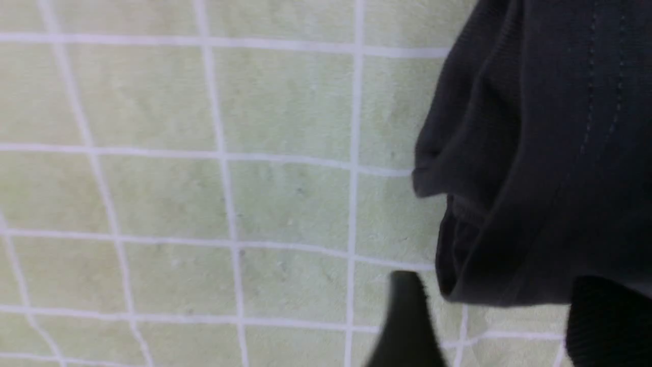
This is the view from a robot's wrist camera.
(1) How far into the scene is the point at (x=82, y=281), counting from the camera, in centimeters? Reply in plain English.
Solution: Looking through the camera, the point at (x=82, y=281) is about 20.2cm away.
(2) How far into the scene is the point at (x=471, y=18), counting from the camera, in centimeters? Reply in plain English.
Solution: Looking through the camera, the point at (x=471, y=18) is about 12.9cm away.
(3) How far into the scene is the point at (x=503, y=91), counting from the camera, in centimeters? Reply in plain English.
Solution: Looking through the camera, the point at (x=503, y=91) is about 11.4cm away.
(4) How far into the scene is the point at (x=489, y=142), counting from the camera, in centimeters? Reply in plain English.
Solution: Looking through the camera, the point at (x=489, y=142) is about 11.8cm away.
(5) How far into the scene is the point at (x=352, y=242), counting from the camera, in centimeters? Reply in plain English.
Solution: Looking through the camera, the point at (x=352, y=242) is about 17.9cm away.
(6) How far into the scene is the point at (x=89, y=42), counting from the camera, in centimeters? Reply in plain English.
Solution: Looking through the camera, the point at (x=89, y=42) is about 14.6cm away.
